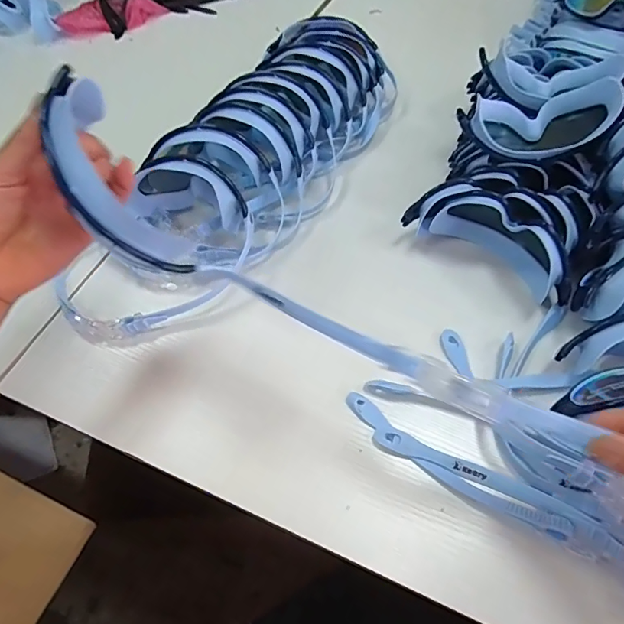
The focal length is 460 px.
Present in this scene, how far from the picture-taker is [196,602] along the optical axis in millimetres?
953

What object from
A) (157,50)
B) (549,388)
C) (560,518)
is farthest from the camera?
(157,50)

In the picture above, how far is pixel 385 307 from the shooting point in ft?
1.48

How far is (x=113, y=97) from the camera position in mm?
779

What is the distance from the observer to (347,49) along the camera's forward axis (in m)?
0.60

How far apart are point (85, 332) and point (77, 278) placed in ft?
0.24

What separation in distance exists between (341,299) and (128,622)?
35.91 inches

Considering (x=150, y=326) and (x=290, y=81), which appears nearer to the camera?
(x=150, y=326)

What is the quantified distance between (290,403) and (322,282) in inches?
5.17

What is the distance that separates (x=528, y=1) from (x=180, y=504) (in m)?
1.13

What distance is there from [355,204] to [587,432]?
34.3 centimetres

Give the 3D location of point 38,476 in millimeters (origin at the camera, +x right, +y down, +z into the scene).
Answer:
(-687, 412, 1167)

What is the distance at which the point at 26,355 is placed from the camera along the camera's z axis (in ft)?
1.40

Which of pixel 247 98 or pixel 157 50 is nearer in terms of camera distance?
pixel 247 98

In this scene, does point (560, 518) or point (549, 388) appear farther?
point (549, 388)

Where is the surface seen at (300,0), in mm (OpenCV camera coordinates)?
(-20, -561, 837)

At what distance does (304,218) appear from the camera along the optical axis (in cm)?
50.5

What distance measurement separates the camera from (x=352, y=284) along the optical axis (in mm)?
464

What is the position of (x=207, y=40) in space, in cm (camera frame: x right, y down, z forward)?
(-18.4, -47.9, 81.9)

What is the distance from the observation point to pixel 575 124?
453 millimetres

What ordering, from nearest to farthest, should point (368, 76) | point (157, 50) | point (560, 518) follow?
point (560, 518), point (368, 76), point (157, 50)

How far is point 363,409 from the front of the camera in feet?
1.25

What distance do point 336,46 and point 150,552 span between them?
0.98 metres
